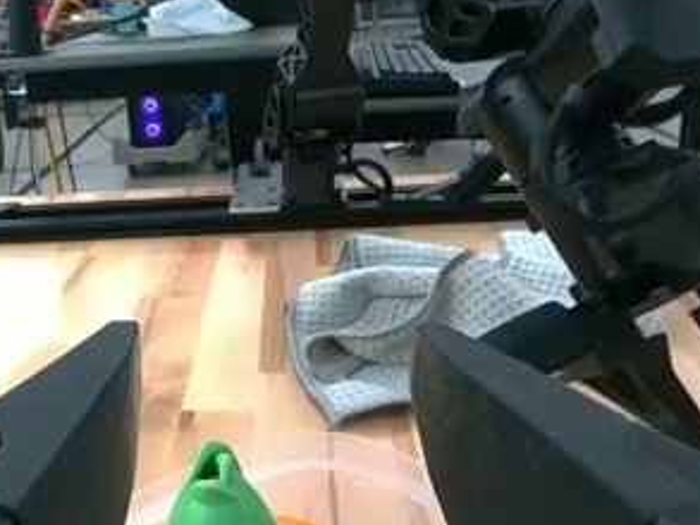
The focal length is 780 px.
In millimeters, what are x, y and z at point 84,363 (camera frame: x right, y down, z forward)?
(-31, 12, 87)

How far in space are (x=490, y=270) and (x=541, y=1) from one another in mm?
255

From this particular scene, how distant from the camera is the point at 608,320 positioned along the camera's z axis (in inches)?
14.45

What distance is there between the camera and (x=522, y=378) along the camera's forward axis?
0.295 ft

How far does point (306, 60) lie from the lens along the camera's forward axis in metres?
0.694

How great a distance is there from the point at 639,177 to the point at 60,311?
47.8cm

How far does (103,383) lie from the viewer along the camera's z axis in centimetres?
8.1

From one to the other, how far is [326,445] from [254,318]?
207mm

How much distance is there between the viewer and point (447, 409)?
3.84 inches

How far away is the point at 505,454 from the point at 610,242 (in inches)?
11.80

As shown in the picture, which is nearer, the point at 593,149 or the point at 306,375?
the point at 593,149

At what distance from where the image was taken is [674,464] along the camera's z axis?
73 millimetres

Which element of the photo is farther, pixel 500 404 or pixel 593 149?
pixel 593 149

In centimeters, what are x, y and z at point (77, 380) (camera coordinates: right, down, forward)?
(-3.0, 1.3, 8.1)

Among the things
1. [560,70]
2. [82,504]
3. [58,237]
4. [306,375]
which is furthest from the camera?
[58,237]

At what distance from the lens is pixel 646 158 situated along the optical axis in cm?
35.3

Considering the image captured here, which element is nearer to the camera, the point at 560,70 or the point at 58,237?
the point at 560,70

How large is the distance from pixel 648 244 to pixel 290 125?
0.463 m

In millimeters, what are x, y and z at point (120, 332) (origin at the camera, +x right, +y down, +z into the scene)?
(-30, 9, 99)

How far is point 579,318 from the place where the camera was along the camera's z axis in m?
0.370

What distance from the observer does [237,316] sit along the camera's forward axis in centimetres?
63.9

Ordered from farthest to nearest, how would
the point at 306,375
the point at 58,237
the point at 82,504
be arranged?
the point at 58,237 → the point at 306,375 → the point at 82,504

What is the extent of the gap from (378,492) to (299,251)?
395mm
